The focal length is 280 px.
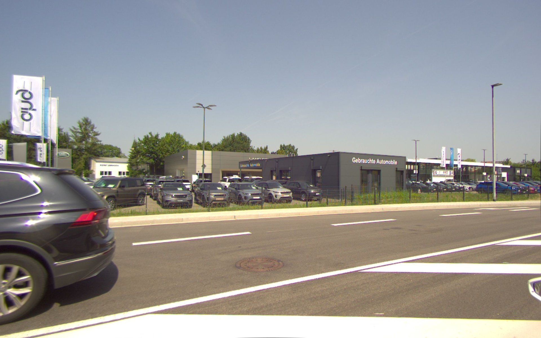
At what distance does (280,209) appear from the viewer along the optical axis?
1258cm

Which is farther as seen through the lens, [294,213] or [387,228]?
[294,213]

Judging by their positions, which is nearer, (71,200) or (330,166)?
(71,200)

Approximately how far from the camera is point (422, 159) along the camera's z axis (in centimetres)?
6768

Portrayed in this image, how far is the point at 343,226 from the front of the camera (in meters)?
8.36

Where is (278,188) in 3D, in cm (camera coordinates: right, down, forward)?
(49, 130, 2184)

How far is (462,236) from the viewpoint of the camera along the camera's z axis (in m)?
6.99

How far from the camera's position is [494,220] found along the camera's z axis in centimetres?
984

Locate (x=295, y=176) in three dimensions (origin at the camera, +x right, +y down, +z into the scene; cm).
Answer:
(248, 55, 3030)

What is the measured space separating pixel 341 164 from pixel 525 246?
19142mm

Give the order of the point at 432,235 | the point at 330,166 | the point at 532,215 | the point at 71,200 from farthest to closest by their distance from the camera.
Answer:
the point at 330,166, the point at 532,215, the point at 432,235, the point at 71,200

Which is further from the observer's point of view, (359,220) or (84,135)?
(84,135)

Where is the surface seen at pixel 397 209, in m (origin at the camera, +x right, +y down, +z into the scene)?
(6.10, 1.83, 13.51)

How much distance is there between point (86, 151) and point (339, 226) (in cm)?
8819

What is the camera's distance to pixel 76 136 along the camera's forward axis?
7601 centimetres

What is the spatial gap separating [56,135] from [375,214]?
82.9ft

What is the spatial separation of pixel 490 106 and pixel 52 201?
84.4 feet

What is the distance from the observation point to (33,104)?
1758cm

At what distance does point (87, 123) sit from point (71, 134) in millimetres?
6073

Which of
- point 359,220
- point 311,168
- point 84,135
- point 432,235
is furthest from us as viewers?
point 84,135

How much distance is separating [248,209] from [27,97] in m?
16.5

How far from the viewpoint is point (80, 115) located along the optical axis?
256 ft

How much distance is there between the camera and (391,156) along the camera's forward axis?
1130 inches
